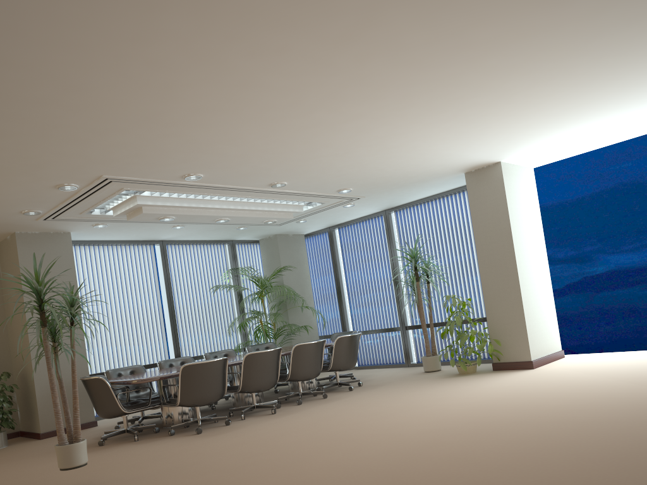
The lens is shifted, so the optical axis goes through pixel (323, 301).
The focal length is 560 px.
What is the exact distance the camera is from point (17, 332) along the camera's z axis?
8.42 metres

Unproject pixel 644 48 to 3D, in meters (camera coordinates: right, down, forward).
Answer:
(2.75, -2.16, 4.77)

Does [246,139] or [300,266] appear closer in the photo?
[246,139]

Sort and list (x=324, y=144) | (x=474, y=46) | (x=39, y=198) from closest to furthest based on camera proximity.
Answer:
1. (x=474, y=46)
2. (x=324, y=144)
3. (x=39, y=198)

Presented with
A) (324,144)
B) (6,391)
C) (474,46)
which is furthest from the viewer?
(6,391)

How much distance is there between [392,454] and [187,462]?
1.99 meters

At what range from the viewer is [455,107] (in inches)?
218

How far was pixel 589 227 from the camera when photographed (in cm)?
3142

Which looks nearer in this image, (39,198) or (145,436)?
(39,198)

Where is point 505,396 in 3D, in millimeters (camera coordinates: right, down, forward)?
(2017, 1057, 6188)

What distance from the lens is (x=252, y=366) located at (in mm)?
7171

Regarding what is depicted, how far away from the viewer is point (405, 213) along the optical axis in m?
10.5

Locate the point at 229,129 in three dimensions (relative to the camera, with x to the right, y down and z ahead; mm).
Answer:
(-883, -1626, 5245)

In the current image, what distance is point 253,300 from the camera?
448 inches

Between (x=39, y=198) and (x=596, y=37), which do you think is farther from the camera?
(x=39, y=198)

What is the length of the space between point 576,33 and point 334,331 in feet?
27.8

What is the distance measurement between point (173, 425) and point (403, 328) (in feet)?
16.9

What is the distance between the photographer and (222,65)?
3975mm

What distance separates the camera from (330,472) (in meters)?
4.19

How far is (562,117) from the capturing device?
640 centimetres

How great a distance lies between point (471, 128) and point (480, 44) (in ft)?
7.01

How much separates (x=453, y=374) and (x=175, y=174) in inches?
200

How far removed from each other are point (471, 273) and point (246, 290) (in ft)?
15.6
